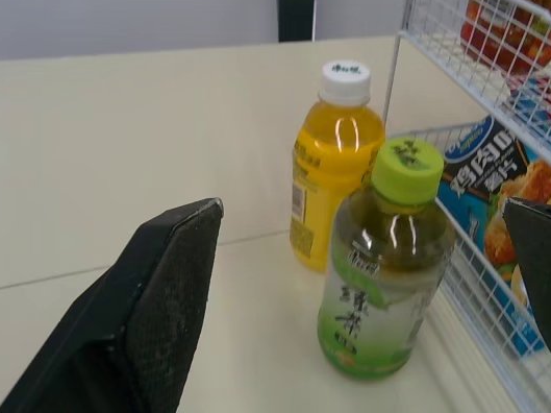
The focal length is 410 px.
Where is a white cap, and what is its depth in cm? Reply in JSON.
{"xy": [346, 77], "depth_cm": 23.2}
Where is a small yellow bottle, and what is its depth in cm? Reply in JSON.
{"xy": [342, 134], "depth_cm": 24.3}
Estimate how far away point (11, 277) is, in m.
0.298
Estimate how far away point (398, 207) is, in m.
0.189
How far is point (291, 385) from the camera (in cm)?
25.8
